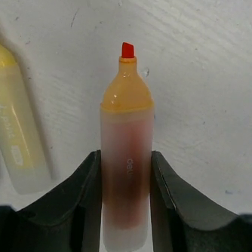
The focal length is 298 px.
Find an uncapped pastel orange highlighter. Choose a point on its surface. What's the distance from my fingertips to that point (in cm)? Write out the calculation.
Where the fingertips would meet: pixel (125, 143), depth: about 14.9 cm
Uncapped pastel orange highlighter: pixel (127, 140), depth: about 12.3 cm
Ahead = object depth - fingertip depth = 12.3 - 14.9 = -2.6 cm
Right of the fingertips: about 0.1 cm
Down from the fingertips: about -0.4 cm
Distance = sqrt(ahead^2 + right^2 + down^2) = sqrt((-2.6)^2 + 0.1^2 + (-0.4)^2) = 2.6 cm
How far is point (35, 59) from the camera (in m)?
0.170
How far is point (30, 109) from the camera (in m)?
0.172
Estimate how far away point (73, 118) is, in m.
0.181
